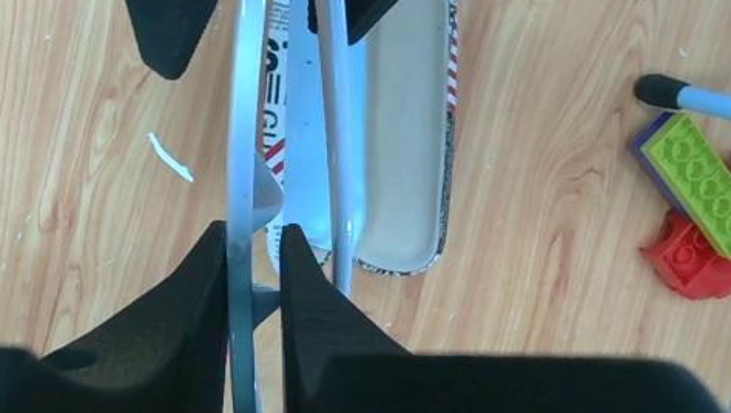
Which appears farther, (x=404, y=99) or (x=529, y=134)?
(x=529, y=134)

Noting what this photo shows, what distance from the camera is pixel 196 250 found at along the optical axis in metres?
0.123

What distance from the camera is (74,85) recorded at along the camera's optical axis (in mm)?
315

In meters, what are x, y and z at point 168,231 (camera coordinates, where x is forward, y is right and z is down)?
(0.348, -0.106, 0.014)

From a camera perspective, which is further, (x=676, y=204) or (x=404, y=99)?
(x=676, y=204)

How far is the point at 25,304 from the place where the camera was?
32.9cm

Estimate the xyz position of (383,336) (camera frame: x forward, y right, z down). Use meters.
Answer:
(0.087, 0.002, 0.016)

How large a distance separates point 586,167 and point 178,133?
253 millimetres

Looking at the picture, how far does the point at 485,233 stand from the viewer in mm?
417

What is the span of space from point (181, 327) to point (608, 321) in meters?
0.423

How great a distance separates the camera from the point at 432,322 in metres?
0.418

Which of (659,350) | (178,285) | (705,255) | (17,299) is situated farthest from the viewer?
(659,350)

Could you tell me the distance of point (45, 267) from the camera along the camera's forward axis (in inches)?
12.95

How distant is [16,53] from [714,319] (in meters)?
0.478

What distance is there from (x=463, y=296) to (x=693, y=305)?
175mm

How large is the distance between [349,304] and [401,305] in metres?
0.312

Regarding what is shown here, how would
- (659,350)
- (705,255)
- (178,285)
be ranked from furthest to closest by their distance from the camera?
(659,350)
(705,255)
(178,285)

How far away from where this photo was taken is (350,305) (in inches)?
3.88

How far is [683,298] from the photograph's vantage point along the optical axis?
0.482 metres

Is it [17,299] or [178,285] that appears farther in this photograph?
[17,299]

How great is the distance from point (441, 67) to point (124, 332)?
27.0 centimetres

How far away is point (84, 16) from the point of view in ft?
1.014

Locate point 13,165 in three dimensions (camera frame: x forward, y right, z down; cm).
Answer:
(31.2, -17.6, -2.0)
